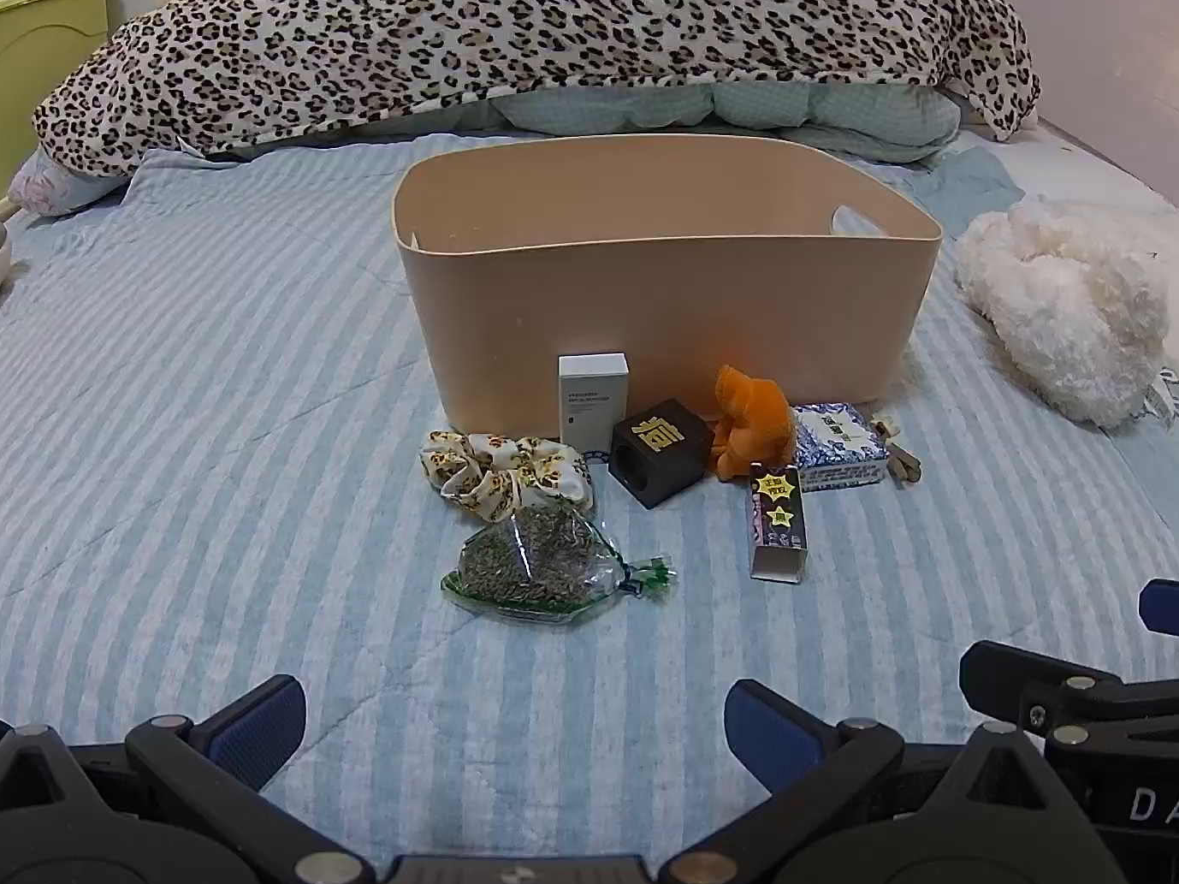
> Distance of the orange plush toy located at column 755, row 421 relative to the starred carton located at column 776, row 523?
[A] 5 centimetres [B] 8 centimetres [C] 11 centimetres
A
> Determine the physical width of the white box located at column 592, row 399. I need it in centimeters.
3 centimetres
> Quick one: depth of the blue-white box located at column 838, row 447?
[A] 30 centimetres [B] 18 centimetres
A
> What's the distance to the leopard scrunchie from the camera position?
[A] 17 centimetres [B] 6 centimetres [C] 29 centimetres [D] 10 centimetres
C
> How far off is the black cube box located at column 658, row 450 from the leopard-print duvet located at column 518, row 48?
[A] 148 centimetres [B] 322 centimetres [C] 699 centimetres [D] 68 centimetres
D
